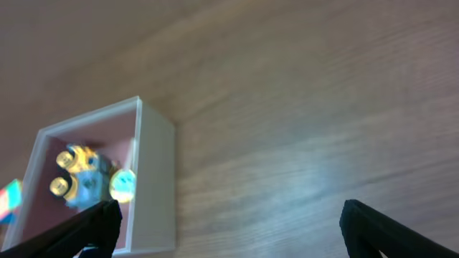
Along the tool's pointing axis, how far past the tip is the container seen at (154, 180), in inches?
7
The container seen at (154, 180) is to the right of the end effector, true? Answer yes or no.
No
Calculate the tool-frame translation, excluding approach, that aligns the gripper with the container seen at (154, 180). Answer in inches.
left: 4 and down: 5
